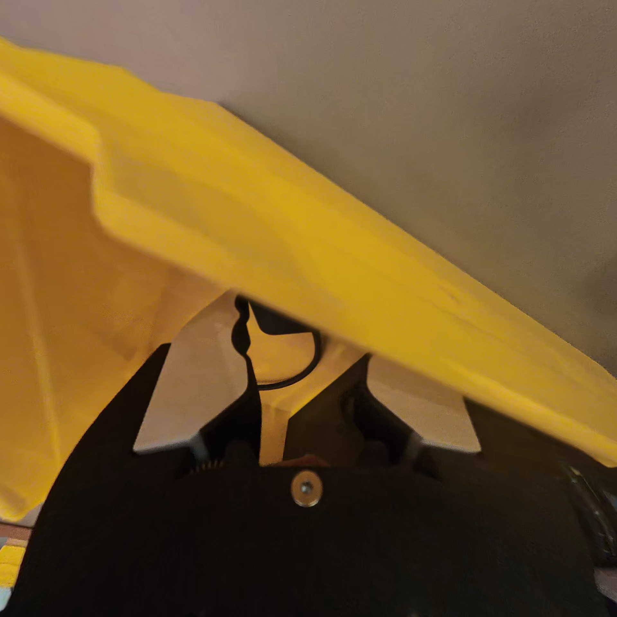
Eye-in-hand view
> Which is nearest the camera out of point (482, 355) and point (360, 573)? Use a full sentence.
Out of point (482, 355) and point (360, 573), closest to the camera is point (360, 573).
> Which is nearest the camera out of the switch at (270, 320) and point (437, 230)? Use a full sentence.
Out of the switch at (270, 320) and point (437, 230), closest to the camera is point (437, 230).
> Which is nearest the camera out of point (600, 21) and point (609, 186)? Use a full sentence.
Out of point (600, 21) and point (609, 186), closest to the camera is point (600, 21).
> Which is nearest the camera out of point (226, 435) and point (541, 239)? Use a full sentence.
Out of point (226, 435) and point (541, 239), closest to the camera is point (226, 435).
> Let me check the distance from point (226, 435) to the switch at (270, 320). Use a full sentence.
Point (226, 435) and the switch at (270, 320) sit about 8.2 centimeters from each other.
> How far apart are point (609, 186) and point (600, 21) in real space, point to point? Use a full sentence.
Point (609, 186) and point (600, 21) are 5.9 centimeters apart.
> Length of the straight line joining point (360, 573) and point (482, 355)? Use a full sentence.
The distance separating point (360, 573) and point (482, 355) is roughly 5.2 centimeters.
